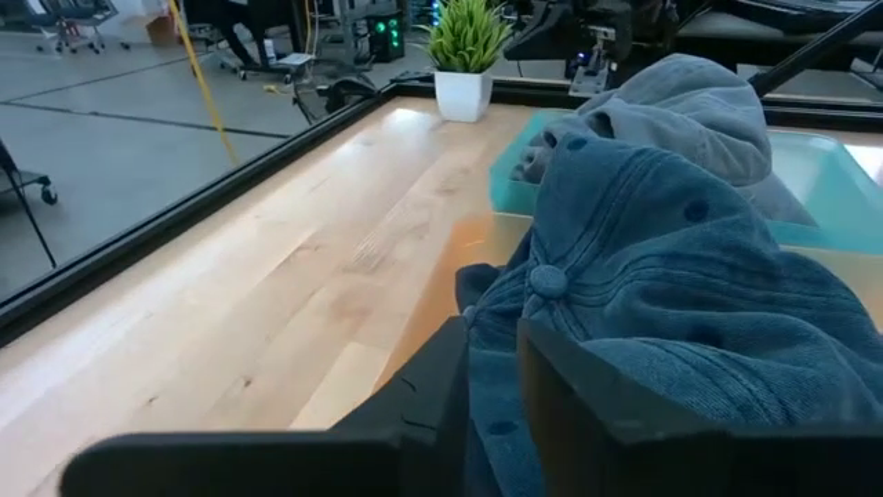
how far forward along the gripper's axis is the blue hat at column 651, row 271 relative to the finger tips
~5.6cm.

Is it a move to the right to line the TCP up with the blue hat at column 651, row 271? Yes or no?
Yes.

